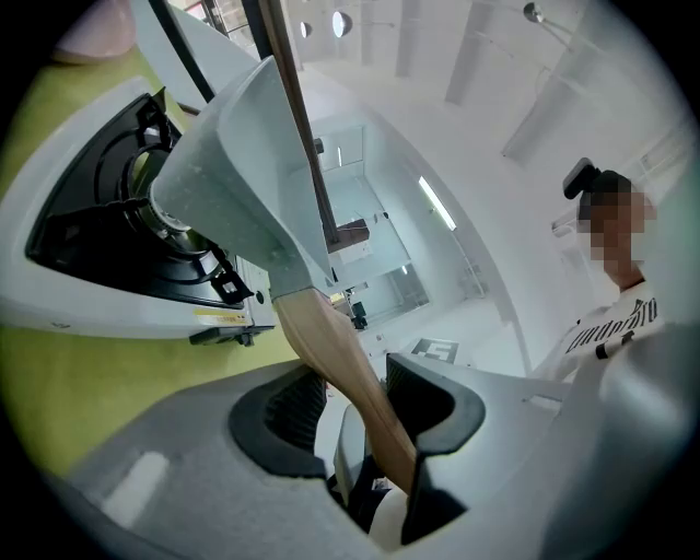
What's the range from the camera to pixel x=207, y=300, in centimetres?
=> 13.5 centimetres
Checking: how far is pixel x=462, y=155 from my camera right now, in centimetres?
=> 147.4 centimetres
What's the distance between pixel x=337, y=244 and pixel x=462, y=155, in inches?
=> 72.0 inches
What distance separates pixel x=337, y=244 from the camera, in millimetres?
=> 1352 millimetres
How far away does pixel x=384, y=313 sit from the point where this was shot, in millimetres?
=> 6016 millimetres
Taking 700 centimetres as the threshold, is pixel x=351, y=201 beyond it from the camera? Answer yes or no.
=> no
